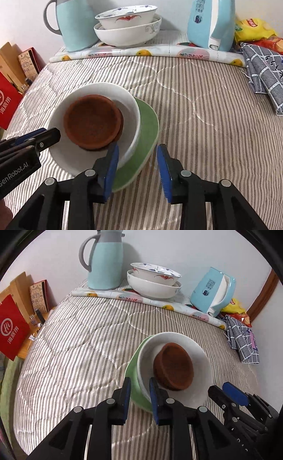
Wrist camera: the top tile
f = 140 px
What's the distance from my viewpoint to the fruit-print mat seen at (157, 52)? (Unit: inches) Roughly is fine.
approximately 12 in
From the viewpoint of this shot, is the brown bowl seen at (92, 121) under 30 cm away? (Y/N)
Y
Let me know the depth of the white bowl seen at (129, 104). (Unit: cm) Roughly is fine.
approximately 16 cm
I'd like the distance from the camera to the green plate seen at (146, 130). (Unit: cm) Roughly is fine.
approximately 17 cm
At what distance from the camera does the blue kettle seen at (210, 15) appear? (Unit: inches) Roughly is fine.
approximately 9 in
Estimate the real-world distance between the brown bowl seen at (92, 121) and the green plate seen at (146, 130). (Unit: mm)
approximately 70 mm
